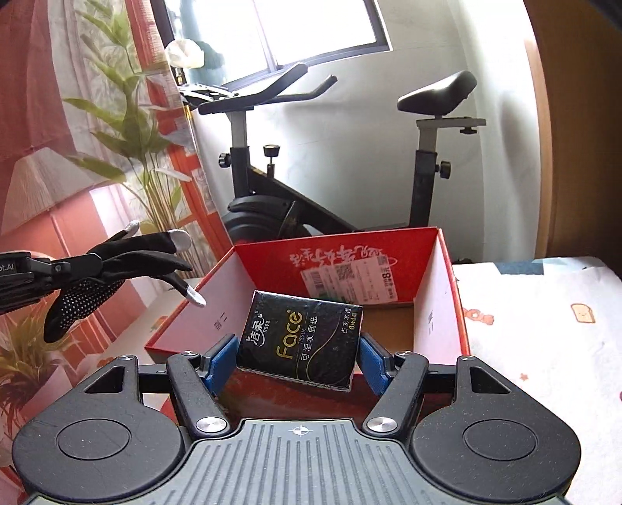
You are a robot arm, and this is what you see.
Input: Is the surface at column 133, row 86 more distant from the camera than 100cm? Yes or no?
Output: no
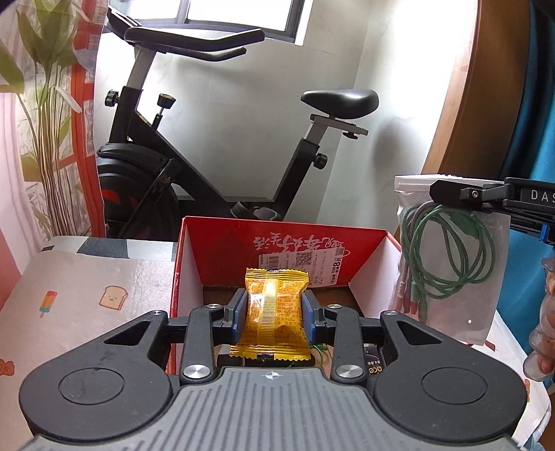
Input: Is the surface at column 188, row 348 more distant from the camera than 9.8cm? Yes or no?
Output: no
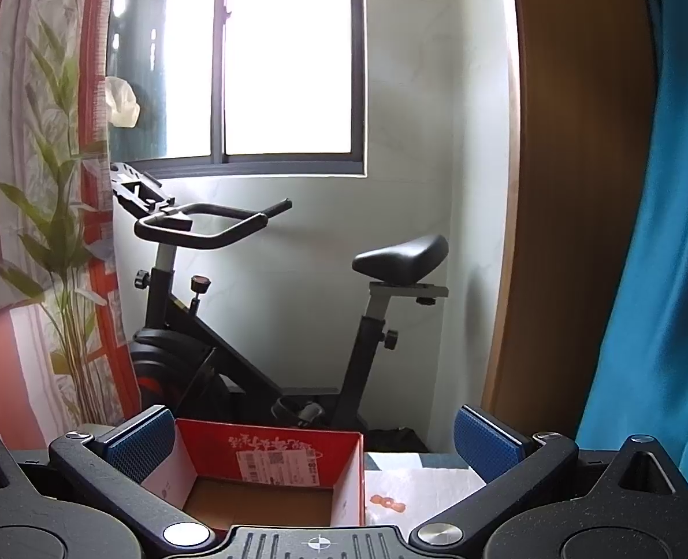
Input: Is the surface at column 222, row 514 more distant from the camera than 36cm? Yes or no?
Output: yes
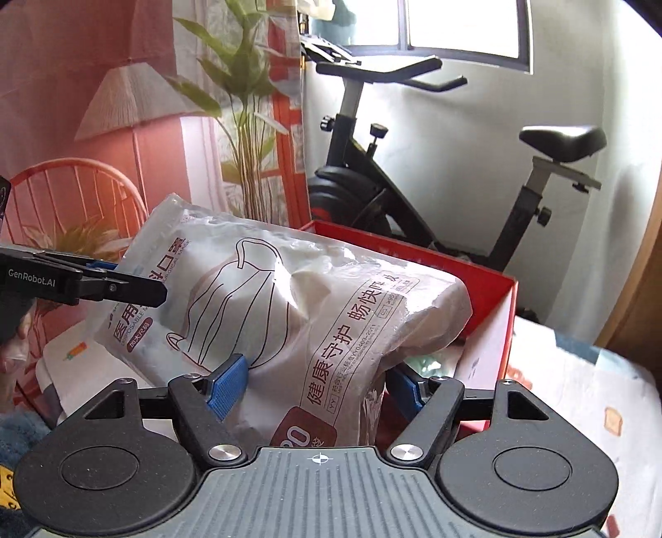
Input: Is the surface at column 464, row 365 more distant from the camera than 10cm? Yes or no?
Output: yes
